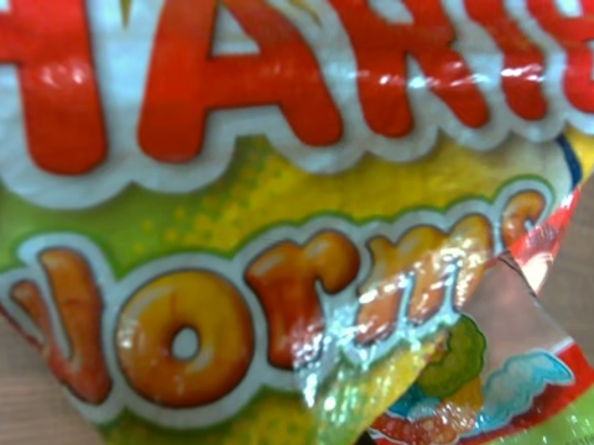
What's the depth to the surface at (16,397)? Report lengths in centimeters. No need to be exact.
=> Looks like 9 cm.
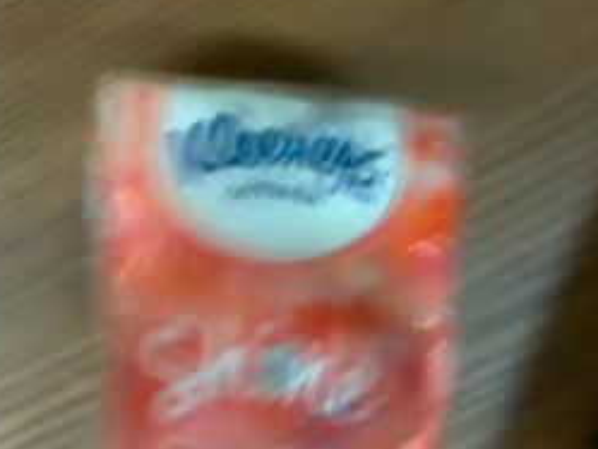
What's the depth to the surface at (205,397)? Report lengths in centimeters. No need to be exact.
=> Looks like 11 cm.
